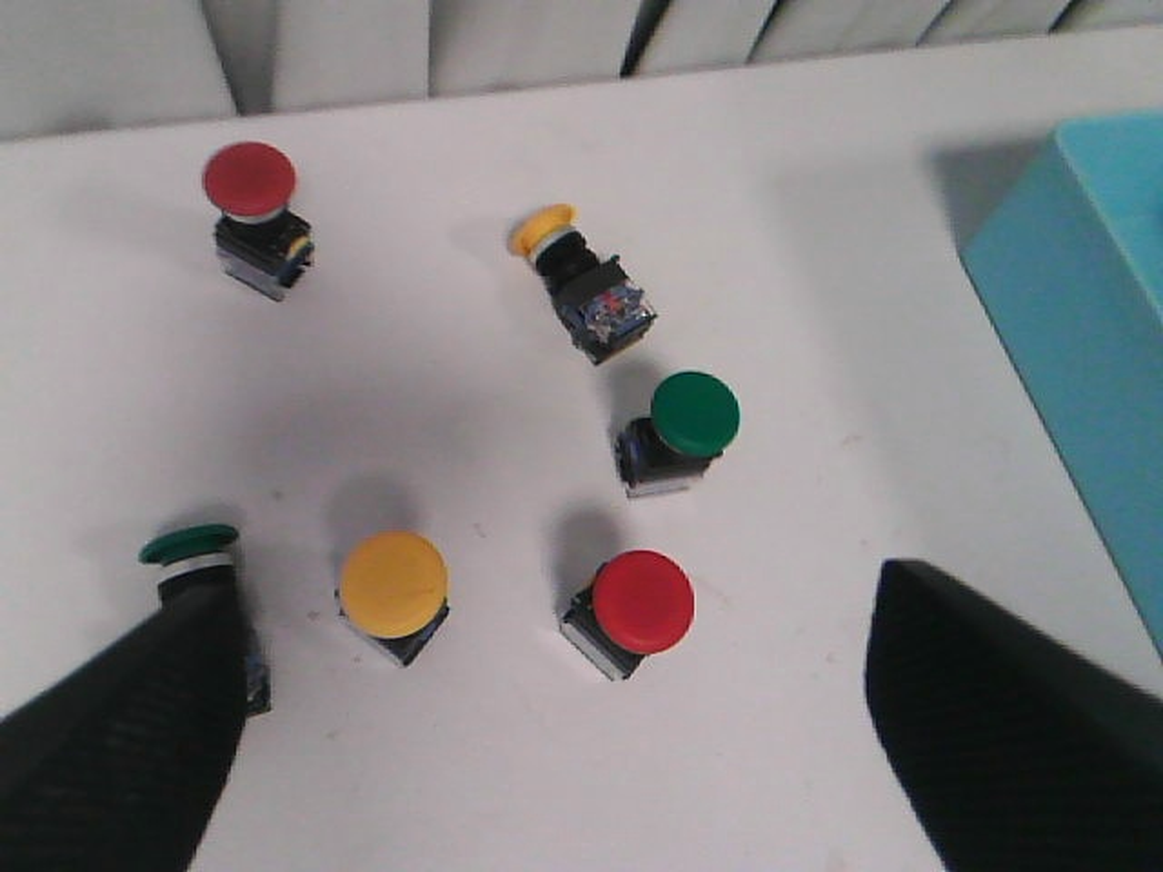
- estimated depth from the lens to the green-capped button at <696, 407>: 37.4cm
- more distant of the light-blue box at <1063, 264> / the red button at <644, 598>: The light-blue box
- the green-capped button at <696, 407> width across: 3.7cm
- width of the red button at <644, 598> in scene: 3.8cm
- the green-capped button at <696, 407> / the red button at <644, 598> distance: 8.5cm
